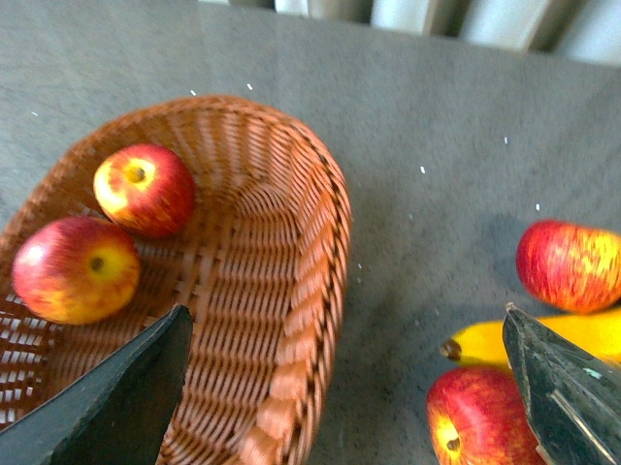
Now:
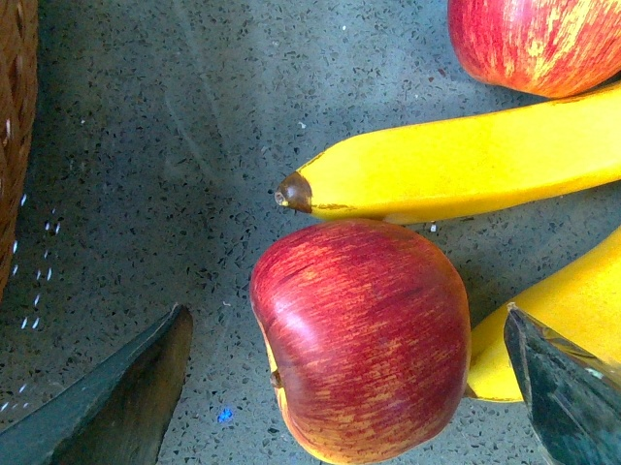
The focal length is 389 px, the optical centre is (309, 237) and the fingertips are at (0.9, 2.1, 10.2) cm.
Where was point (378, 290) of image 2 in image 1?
[509, 396]
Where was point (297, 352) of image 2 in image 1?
[473, 421]
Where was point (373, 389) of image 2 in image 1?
[512, 441]
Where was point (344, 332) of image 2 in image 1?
[496, 413]
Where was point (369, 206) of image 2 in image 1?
[489, 359]
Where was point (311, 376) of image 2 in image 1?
[482, 432]
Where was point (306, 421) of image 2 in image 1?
[479, 457]
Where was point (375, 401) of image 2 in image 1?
[514, 447]
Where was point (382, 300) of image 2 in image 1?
[511, 401]
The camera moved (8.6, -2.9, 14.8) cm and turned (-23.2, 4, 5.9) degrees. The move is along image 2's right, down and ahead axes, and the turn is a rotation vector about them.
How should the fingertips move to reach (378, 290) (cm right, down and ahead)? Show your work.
In image 1: (509, 396)
Lens distortion: too large to triangulate
Estimated depth ≈ 10.0 cm
Right of the camera = (x − centre x) × depth / focal length = (378 − 309) × 10.0 / 389 = 1.8 cm
Down from the camera = (y − centre y) × depth / focal length = (290 − 237) × 10.0 / 389 = 1.4 cm
Offset = (right, down, depth) − fingertips = (1.8, 1.4, 10.0) − (0.9, 2.1, 10.2) = (0.9, -0.7, -0.2) cm
Is that point where the fingertips would close? yes
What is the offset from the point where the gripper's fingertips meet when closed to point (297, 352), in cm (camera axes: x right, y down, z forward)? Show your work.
In image 1: (473, 421)
Lens distortion: small
Without the rotation = (473, 421) rotated by (23.2, -4, -5.9) degrees = (437, 235)
Disparity in x = 437 − 297 = 140 px
Pixels from centre = 437 − 309 = 128 px
Depth = (focal length × move right − pixels from centre × move ahead) / disparity = (389 × 8.6 − 128 × 14.8) / 140 = (3345.4 − 1894.4) / 140 = 1451 / 140 = 10.4 cm
Right of the camera = (x − centre x) × depth / focal length = (297 − 309) × 10.4 / 389 = -0.3 cm
Down from the camera = (y − centre y) × depth / focal length = (352 − 237) × 10.4 / 389 = 3.1 cm
Offset = (right, down, depth) − fingertips = (-0.3, 3.1, 10.4) − (0.9, 2.1, 10.2) = (-1.2, 1.0, 0.2) cm
Is that point where the fingertips would close? yes
